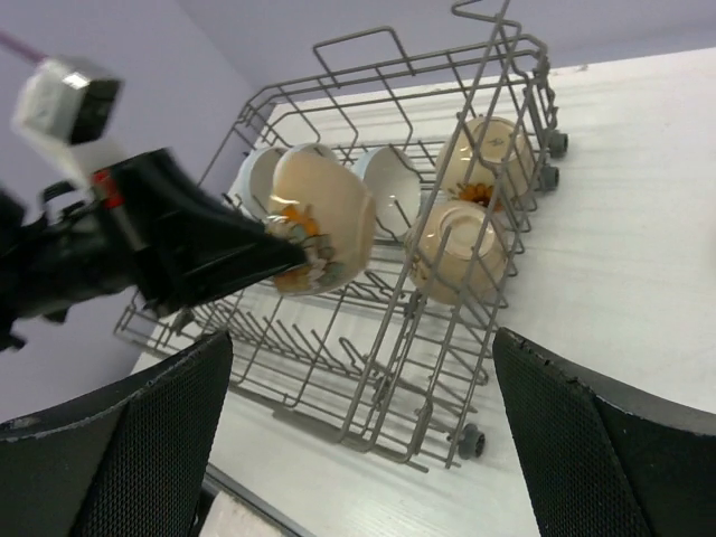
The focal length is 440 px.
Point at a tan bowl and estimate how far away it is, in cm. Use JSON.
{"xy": [321, 206], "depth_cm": 30.0}
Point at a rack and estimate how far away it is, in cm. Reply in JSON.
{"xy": [369, 366], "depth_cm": 29.4}
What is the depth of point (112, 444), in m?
0.079
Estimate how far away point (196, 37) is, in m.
0.890
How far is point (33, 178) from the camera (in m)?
0.710
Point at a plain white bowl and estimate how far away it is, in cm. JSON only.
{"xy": [384, 168], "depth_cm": 56.3}
